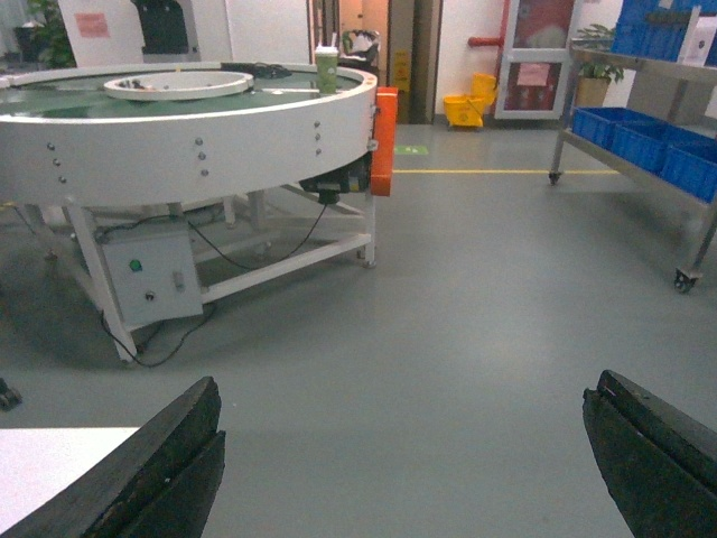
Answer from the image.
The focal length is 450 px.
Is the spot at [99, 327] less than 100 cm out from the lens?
No.

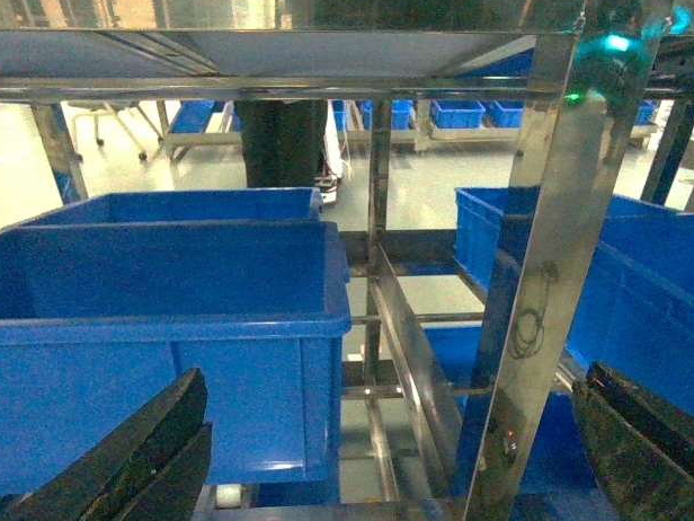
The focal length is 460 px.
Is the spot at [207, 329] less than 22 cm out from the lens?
No.

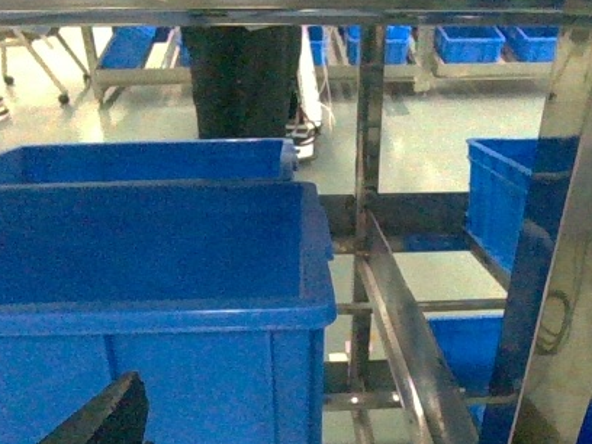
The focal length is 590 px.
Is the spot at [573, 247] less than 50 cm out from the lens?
Yes.

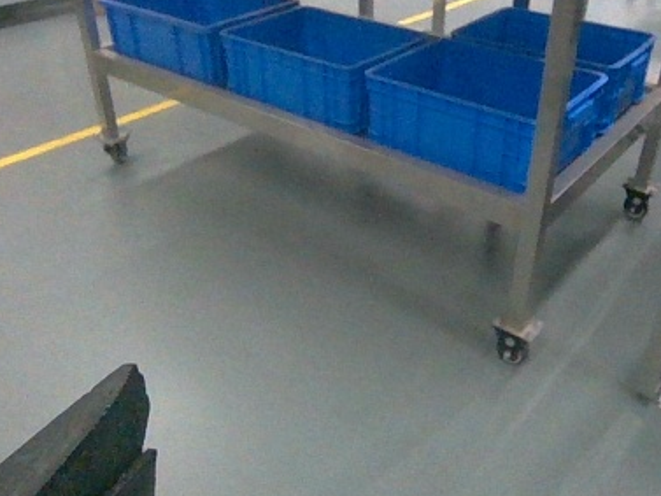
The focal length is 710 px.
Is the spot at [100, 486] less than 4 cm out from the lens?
No.

